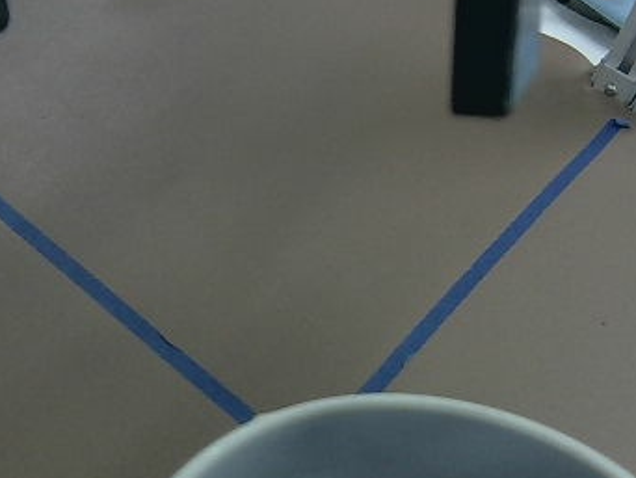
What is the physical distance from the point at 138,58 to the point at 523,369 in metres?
0.325

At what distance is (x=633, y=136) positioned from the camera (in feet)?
1.978

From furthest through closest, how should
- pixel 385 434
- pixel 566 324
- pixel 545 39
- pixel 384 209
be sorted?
pixel 545 39 > pixel 384 209 > pixel 566 324 > pixel 385 434

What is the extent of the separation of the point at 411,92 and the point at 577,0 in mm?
366

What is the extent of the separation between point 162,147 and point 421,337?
0.652 ft

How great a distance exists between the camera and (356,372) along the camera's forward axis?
0.447 meters

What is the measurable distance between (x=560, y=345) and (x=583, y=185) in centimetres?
13.5

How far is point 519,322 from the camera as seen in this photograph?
48.4cm

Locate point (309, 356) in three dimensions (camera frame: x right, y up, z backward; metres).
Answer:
(-0.004, -0.061, -0.450)

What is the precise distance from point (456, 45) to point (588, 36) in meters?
0.772

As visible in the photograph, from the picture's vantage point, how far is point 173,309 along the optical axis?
17.92 inches

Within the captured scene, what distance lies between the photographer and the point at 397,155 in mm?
559

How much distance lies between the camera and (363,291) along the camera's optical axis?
0.482m

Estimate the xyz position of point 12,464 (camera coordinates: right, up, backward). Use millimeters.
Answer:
(-138, -102, -388)

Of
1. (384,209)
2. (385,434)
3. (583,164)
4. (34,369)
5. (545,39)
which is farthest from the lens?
(545,39)

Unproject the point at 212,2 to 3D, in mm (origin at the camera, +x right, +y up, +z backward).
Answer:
(-78, 175, -636)

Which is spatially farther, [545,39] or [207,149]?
[545,39]

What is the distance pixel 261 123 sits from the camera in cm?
56.0

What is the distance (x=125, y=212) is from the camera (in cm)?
49.4

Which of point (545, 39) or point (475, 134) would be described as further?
point (545, 39)

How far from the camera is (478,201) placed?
21.33 inches

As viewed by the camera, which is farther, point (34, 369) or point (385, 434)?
point (34, 369)

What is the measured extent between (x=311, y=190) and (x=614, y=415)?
215 mm
